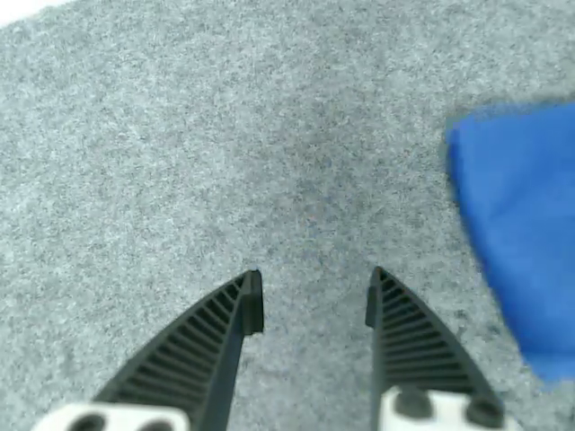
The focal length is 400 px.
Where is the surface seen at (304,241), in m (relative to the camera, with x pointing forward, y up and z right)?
(0.231, -0.014, 0.010)

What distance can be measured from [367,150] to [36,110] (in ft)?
0.665

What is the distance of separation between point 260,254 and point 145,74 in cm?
13.2

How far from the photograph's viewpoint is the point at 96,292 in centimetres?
23.0

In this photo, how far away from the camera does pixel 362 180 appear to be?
23.6cm

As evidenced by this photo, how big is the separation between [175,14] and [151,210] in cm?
12.5

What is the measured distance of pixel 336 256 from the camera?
0.229 meters

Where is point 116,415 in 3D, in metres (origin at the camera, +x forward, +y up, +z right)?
(0.073, -0.036, -0.030)

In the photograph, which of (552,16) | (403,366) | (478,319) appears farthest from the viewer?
(552,16)

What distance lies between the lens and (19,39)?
25.7 cm

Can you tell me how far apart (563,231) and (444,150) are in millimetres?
75

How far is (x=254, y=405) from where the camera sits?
218 millimetres

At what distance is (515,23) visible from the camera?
0.818ft

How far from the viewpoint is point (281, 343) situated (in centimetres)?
22.3

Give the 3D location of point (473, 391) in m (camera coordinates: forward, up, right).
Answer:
(0.079, -0.034, 0.036)

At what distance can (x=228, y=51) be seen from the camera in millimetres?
252

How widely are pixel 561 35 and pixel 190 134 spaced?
9.21 inches

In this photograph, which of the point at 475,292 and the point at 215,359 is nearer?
the point at 215,359

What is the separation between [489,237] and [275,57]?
0.162 meters

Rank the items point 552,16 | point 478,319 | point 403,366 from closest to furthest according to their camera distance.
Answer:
point 403,366 < point 478,319 < point 552,16

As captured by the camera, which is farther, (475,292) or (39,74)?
(39,74)

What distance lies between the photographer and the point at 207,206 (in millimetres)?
236

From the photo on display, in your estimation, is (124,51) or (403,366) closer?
(403,366)
